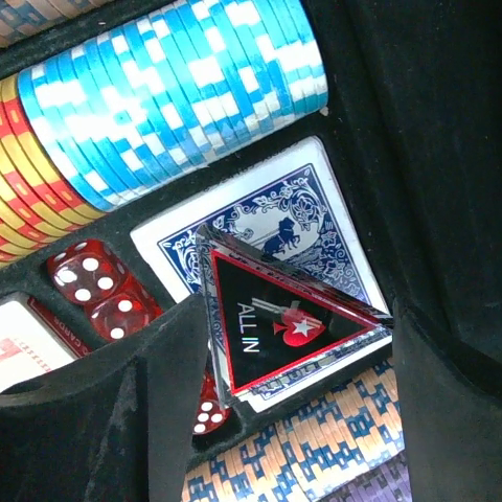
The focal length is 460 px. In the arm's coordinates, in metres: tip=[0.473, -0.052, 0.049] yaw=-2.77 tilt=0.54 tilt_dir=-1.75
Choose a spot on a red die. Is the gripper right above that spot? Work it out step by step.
Red die: pixel (86, 269)
Spot straight below the gripper: (300, 305)
Gap right in the picture: about -0.063 m
Gap up in the picture: about 0.016 m
Picture right, in the arm's axes = (cos(yaw), sin(yaw)) = (cos(-2.77), sin(-2.77)) = (-0.932, -0.363)
Picture up, in the arm's axes = (-sin(yaw), cos(yaw)) = (0.363, -0.932)
Move = gap right * picture right + gap up * picture up = -0.063 * (-0.932, -0.363) + 0.016 * (0.363, -0.932) = (0.065, 0.008) m
Goal = tip + move = (0.473, -0.052) + (0.065, 0.008) = (0.538, -0.044) m
Length of the move = sqrt(0.065^2 + 0.008^2) = 0.065 m
Lined up (within 0.02 m)? 0.065 >= 0.02, so no
